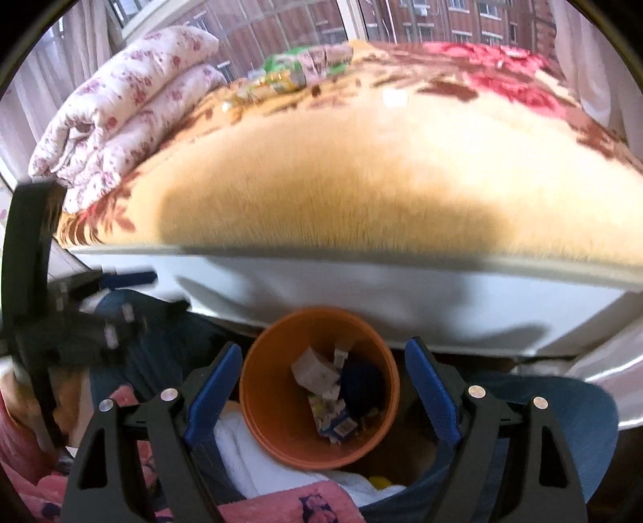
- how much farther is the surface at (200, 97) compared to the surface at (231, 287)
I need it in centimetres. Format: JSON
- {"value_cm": 8.3}
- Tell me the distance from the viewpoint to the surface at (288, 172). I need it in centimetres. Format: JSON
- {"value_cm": 16.9}
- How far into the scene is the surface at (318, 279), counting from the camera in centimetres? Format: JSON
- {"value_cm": 29.9}
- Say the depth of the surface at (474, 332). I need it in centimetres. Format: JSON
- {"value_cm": 34.9}
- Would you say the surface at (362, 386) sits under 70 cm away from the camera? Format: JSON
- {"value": true}
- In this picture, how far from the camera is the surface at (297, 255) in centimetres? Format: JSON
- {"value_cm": 22.4}
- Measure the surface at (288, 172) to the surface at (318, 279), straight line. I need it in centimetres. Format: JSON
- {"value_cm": 15.3}
